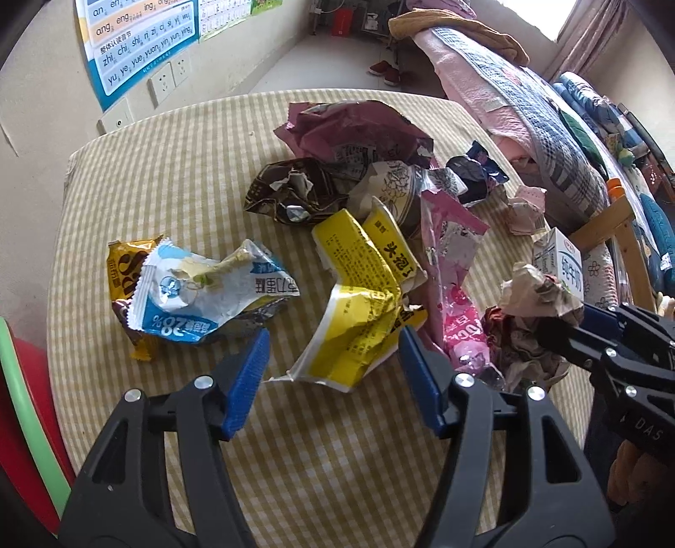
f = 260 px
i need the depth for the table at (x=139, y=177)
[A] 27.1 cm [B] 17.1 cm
B
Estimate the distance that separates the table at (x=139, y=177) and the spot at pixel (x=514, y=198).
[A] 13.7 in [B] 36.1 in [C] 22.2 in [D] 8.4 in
A
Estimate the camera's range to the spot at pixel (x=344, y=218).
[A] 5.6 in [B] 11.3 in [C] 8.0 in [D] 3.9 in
A
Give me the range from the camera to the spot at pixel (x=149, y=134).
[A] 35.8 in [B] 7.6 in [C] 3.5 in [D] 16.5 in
B
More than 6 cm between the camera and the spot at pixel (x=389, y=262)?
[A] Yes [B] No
A
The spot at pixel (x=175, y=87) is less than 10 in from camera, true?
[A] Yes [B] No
B
